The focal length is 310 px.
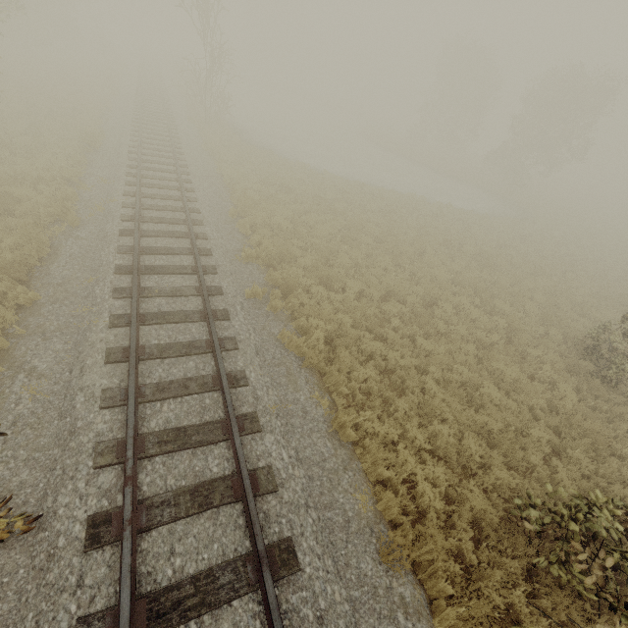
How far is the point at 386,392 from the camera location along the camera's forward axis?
7.63m

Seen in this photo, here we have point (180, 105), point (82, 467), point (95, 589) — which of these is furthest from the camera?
point (180, 105)

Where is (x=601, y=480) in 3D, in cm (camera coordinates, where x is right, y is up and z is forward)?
(649, -376, 710)

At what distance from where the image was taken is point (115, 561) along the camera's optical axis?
3848 millimetres

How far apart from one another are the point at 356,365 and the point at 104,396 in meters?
5.41

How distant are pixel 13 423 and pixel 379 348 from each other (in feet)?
24.2

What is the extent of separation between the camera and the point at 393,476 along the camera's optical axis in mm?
6000

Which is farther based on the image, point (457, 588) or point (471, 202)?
point (471, 202)

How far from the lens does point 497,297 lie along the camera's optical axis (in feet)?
43.7

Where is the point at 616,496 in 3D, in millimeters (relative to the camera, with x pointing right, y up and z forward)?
(6688, -4022, 6938)

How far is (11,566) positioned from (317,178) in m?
20.3

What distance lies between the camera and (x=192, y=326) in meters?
7.17

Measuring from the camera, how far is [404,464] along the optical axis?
6094 mm

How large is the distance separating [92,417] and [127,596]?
8.68ft

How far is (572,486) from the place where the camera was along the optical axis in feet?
21.2

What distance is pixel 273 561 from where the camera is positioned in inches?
164

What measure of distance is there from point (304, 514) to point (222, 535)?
121 centimetres

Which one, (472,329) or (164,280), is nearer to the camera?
(164,280)

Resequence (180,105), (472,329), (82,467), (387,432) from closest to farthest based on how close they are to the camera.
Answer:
(82,467)
(387,432)
(472,329)
(180,105)

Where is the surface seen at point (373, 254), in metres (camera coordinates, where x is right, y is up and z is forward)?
(2.59, 2.59, 13.70)

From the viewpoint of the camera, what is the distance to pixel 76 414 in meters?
5.10

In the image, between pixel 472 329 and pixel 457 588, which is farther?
pixel 472 329
